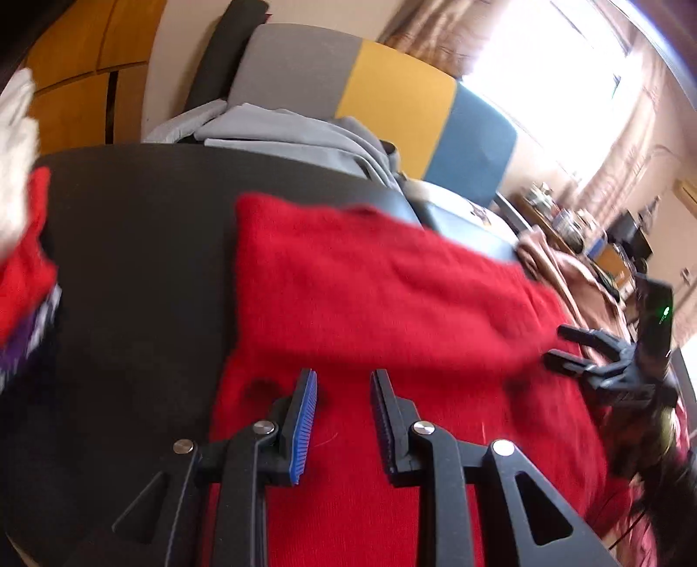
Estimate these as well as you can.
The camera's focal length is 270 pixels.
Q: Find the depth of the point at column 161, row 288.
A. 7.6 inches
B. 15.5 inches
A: A. 7.6 inches
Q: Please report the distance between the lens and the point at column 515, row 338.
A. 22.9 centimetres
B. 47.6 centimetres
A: A. 22.9 centimetres
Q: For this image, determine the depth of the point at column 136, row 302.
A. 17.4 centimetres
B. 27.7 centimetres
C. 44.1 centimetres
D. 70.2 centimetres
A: A. 17.4 centimetres
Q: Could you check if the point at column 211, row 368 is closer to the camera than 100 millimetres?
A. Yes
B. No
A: B. No
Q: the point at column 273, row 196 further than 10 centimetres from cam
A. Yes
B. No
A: A. Yes
